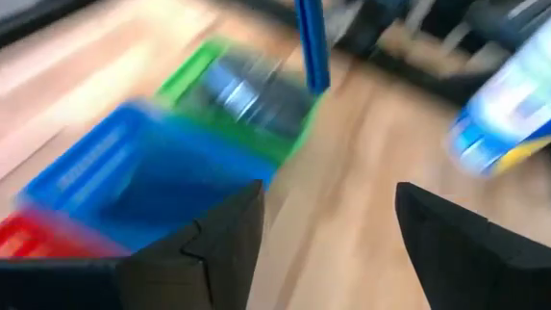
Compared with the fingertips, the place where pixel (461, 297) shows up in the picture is lower.
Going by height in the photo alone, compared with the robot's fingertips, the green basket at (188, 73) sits higher.
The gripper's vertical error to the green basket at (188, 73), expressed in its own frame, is 0.6 cm up.
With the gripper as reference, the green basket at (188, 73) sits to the left.
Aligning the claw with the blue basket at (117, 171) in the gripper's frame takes 18.9 cm left and 7.6 cm down.
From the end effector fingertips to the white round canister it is 35.8 cm.
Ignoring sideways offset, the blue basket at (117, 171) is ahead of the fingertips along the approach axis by 17.3 cm.
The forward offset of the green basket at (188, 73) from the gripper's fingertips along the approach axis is 25.9 cm.
